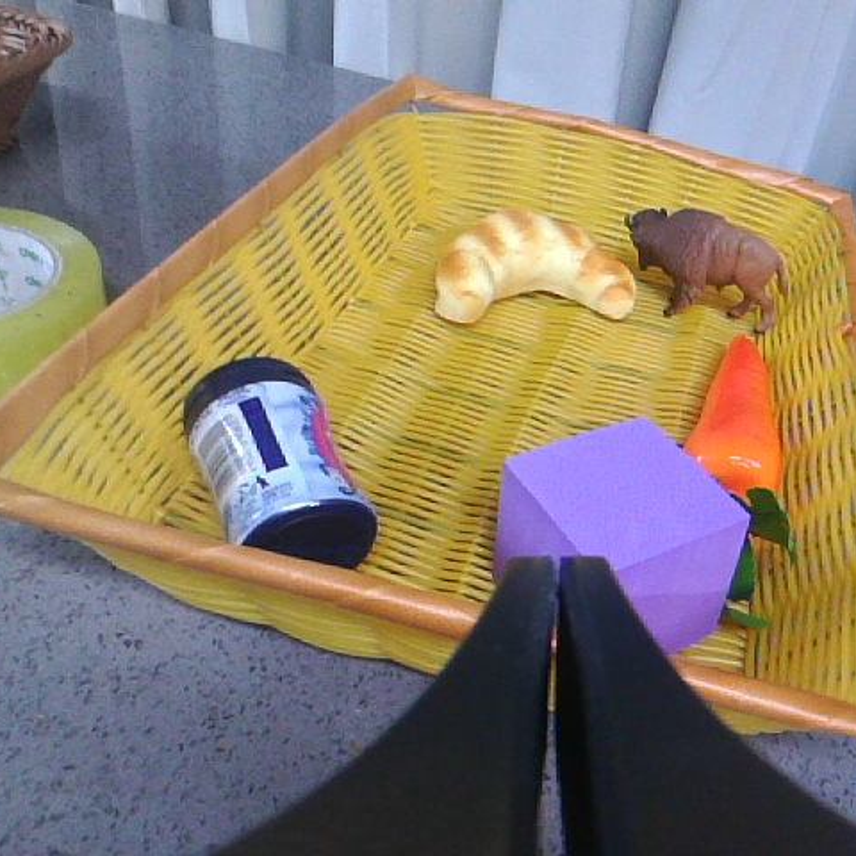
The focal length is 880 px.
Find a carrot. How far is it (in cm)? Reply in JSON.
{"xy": [733, 441], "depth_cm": 35.2}
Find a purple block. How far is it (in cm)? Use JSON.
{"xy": [616, 491], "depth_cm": 29.0}
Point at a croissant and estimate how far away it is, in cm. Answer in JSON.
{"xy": [519, 250], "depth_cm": 46.1}
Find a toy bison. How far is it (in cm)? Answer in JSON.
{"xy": [698, 248], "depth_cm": 46.7}
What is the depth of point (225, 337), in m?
0.36
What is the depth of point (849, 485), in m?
0.34
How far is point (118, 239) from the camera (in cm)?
47.7
